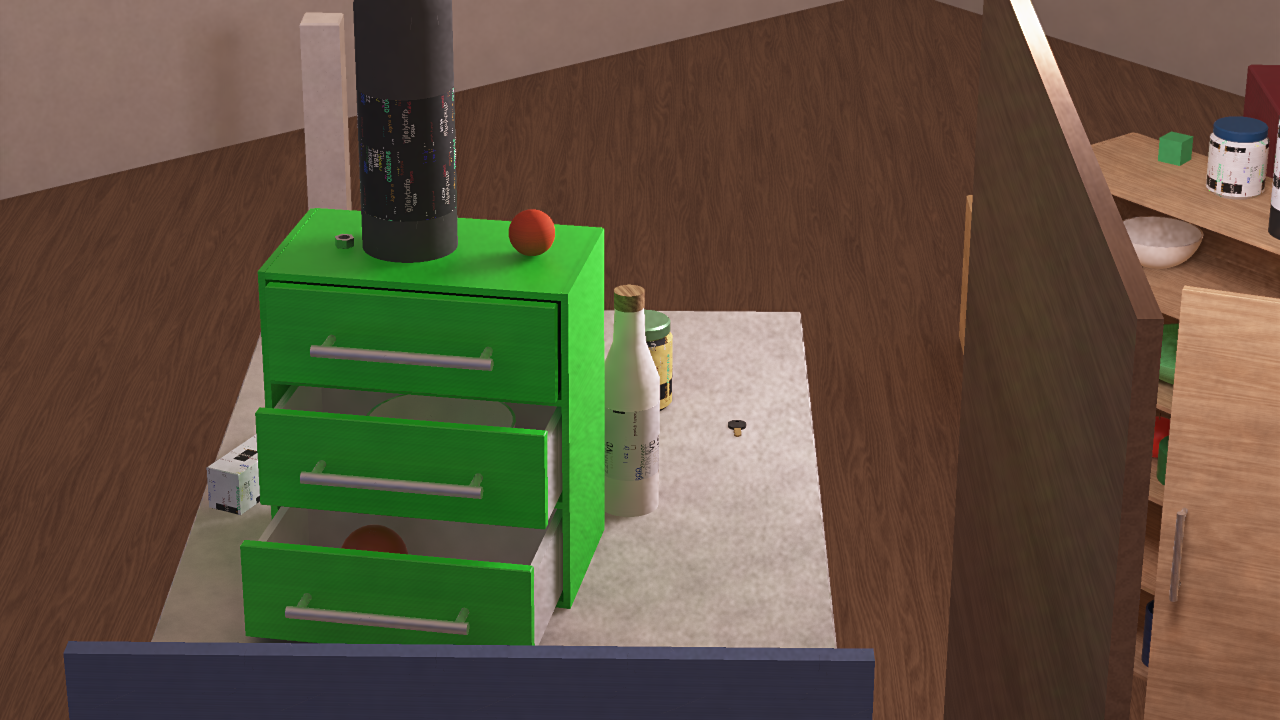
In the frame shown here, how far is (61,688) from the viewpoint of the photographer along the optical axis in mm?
3963

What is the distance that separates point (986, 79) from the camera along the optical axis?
3.041 m

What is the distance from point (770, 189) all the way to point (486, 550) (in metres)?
3.364

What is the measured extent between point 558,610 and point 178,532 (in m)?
1.977

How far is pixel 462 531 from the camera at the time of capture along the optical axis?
2.601 metres

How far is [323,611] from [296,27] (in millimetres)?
3885

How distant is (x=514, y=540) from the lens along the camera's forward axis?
8.512 ft

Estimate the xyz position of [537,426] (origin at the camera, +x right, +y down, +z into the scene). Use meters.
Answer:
(-0.098, 0.063, 2.611)

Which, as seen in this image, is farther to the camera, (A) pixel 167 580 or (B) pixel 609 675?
(A) pixel 167 580

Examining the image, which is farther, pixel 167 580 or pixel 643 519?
pixel 167 580

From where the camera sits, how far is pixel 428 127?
245.3 centimetres

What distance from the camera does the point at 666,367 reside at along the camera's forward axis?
9.641 feet

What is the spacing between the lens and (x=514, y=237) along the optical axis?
2.495m

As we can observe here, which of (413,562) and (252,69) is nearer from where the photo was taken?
(413,562)

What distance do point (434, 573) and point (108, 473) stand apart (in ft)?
7.533

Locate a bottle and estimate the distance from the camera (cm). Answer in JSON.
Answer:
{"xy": [630, 412], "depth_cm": 268.4}

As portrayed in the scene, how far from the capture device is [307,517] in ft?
8.607

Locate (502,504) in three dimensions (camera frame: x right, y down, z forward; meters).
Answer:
(-0.123, 0.129, 2.458)
